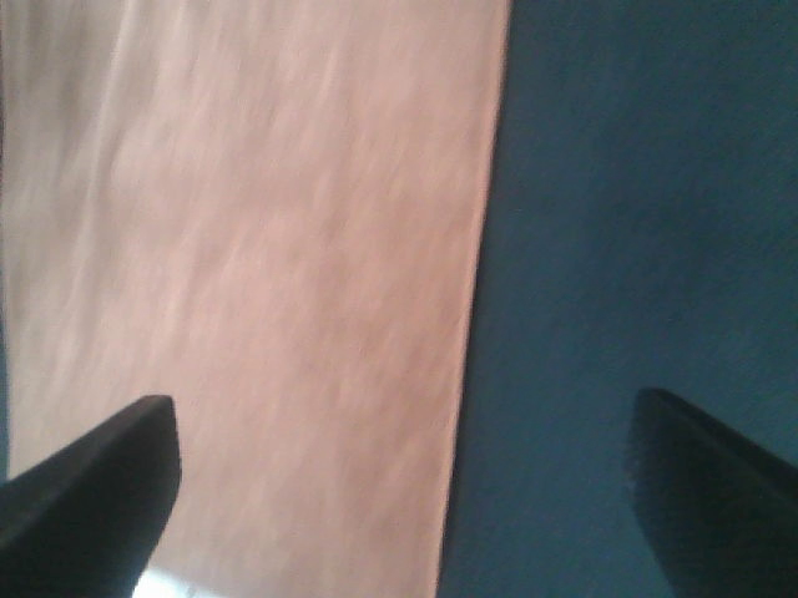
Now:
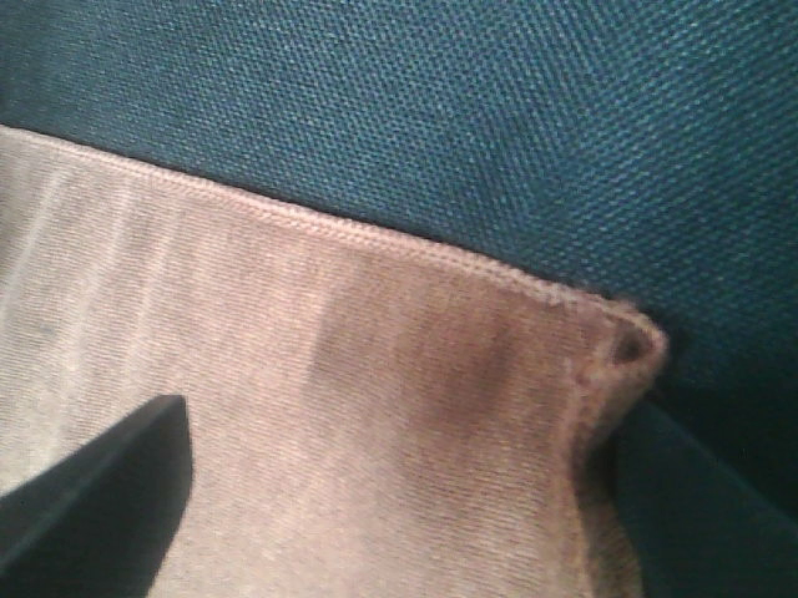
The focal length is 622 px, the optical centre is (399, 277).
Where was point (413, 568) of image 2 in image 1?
out of view
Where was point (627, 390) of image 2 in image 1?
out of view
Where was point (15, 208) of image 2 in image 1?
out of view
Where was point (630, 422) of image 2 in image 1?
out of view
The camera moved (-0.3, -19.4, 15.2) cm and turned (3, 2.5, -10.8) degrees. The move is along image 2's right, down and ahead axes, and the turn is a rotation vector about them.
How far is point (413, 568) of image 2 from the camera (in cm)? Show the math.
Match in image 1: out of view, so can't triangulate
Depth ≈ 12.8 cm
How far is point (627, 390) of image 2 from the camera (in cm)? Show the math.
Match in image 1: out of view, so can't triangulate
Depth ≈ 11.0 cm
